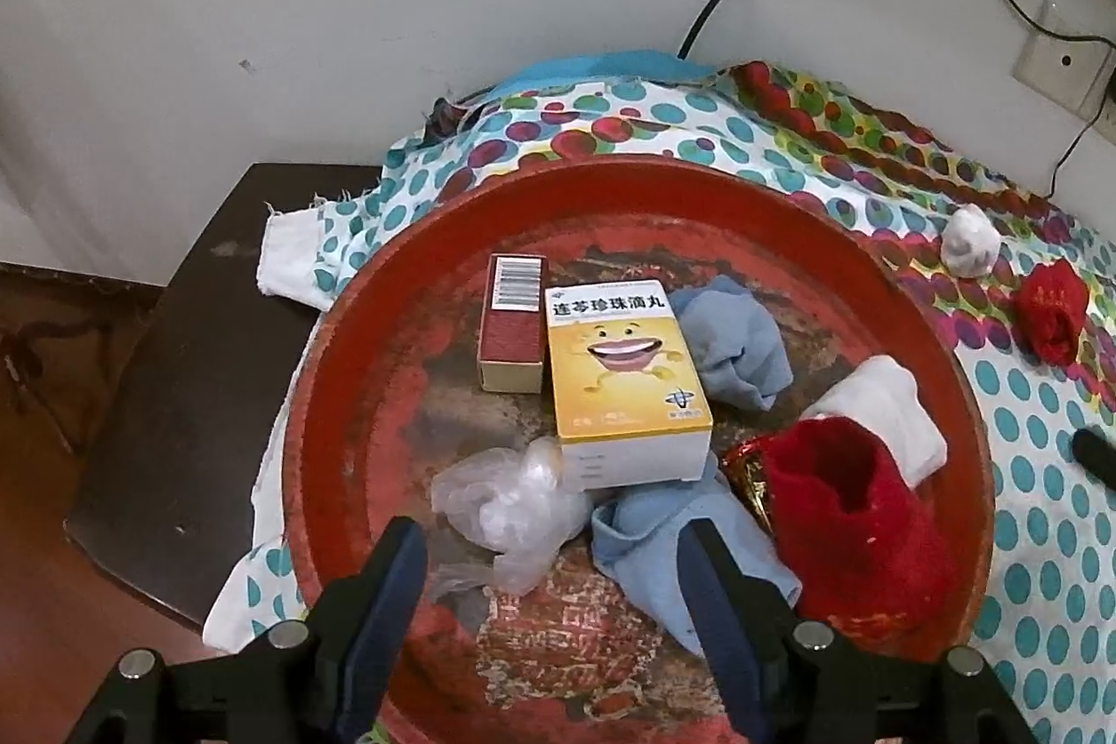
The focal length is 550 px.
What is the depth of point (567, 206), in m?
0.306
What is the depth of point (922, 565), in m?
0.164
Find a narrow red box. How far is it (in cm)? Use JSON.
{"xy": [513, 324], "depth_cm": 24.4}
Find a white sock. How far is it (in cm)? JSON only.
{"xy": [889, 417], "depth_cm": 20.8}
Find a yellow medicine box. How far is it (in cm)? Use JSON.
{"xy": [627, 381], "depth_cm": 18.8}
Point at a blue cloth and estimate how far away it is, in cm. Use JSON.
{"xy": [649, 541], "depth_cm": 19.5}
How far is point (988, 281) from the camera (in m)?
0.311
